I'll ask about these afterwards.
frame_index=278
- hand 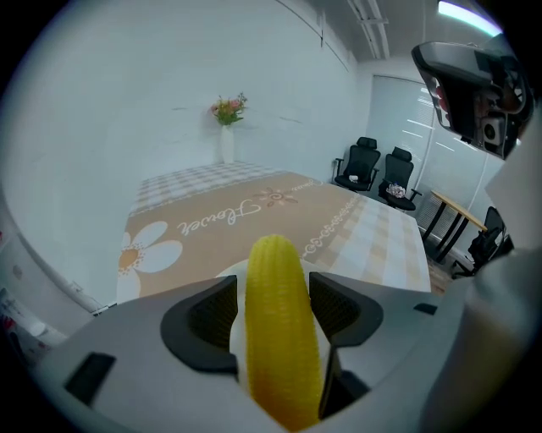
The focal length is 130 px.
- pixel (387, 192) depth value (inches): 50
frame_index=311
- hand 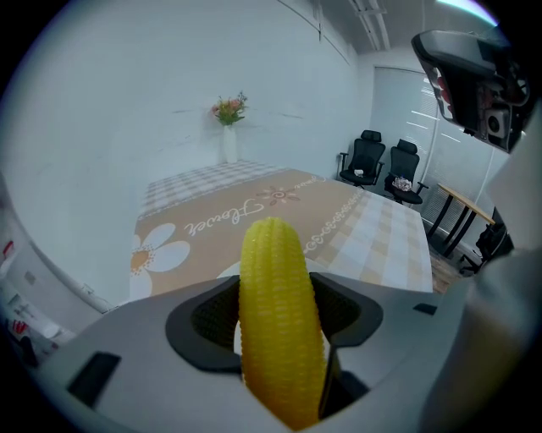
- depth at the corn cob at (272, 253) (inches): 3
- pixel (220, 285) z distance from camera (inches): 3
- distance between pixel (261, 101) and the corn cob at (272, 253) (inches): 38
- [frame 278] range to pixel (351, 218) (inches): 10
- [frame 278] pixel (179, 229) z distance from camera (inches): 8
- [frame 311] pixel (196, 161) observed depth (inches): 24
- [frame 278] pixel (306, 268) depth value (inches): 6
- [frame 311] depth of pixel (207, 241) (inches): 8
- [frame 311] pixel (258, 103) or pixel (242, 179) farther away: pixel (258, 103)
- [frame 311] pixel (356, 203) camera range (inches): 11
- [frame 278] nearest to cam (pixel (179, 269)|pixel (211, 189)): pixel (179, 269)
